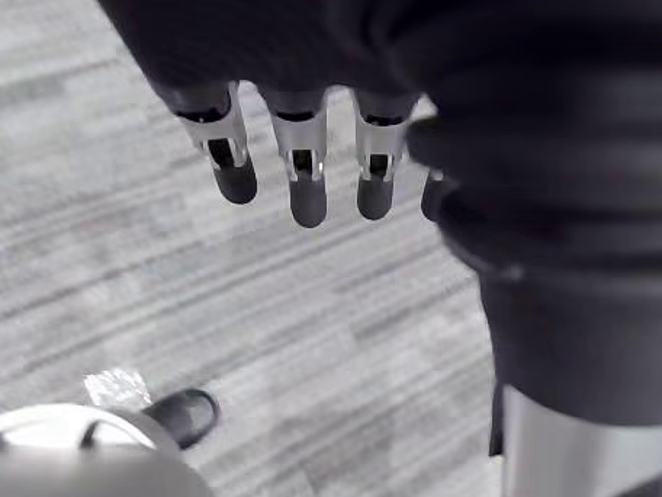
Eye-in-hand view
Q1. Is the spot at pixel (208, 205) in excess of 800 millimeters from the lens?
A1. Nope

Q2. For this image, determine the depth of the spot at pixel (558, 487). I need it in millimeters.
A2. Approximately 75 millimeters.

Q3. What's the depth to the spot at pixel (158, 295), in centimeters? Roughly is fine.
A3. That's 50 centimeters.

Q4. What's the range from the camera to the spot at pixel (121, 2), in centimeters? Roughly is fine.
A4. Close to 8 centimeters.

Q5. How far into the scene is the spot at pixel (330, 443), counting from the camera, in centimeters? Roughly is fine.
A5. About 51 centimeters.

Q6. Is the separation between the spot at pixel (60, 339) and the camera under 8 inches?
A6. Nope

